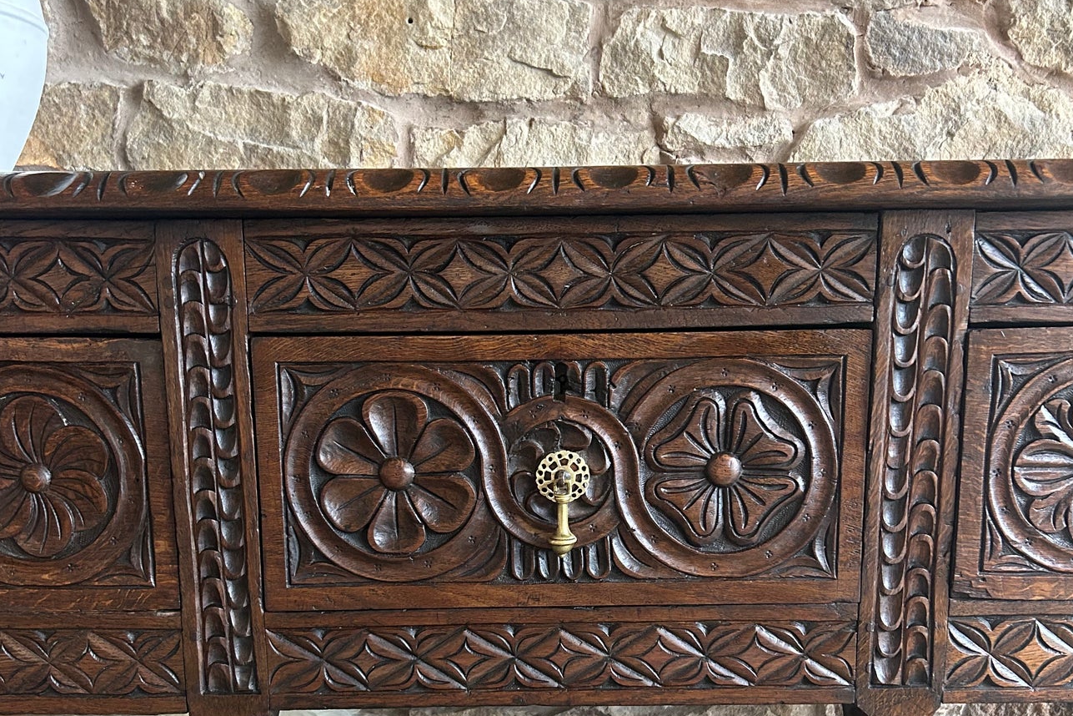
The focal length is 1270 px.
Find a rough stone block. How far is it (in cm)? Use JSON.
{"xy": [444, 42], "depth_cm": 116.5}
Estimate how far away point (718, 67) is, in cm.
116.3
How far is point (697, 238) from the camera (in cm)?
79.0
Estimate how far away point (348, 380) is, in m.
0.81
